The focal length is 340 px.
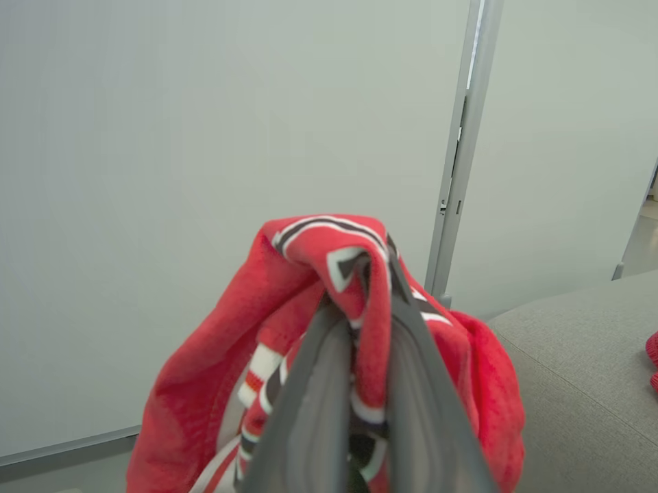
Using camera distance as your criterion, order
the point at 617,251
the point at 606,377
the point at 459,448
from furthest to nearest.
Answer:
the point at 617,251, the point at 606,377, the point at 459,448

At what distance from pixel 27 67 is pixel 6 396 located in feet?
1.626

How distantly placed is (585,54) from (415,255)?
68.7 centimetres

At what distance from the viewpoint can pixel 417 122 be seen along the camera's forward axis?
2.186 ft

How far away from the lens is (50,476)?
625 millimetres

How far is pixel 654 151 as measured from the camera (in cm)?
107.2

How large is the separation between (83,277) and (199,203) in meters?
0.202

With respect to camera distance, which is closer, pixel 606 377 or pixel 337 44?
pixel 606 377

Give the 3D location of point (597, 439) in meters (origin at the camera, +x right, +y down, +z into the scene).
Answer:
(0.351, 0.256, 0.405)

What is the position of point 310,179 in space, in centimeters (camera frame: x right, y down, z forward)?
(-3.1, -12.5, 61.9)

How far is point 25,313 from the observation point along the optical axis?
20.37 inches

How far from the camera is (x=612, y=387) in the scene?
431mm

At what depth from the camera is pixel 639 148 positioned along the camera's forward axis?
1.028 meters

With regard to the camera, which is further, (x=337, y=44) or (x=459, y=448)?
(x=337, y=44)

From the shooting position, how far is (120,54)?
0.443 metres

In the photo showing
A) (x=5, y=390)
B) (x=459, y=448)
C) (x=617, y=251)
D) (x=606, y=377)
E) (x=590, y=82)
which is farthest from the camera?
(x=617, y=251)

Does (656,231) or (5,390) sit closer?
(5,390)

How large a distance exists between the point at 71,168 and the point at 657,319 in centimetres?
99.8

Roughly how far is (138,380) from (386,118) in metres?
0.666

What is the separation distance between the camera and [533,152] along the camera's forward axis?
2.722ft

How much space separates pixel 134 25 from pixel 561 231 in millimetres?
1171

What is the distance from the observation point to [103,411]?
62.1 cm

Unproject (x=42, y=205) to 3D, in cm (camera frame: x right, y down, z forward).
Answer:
(-39.1, -5.7, 47.7)
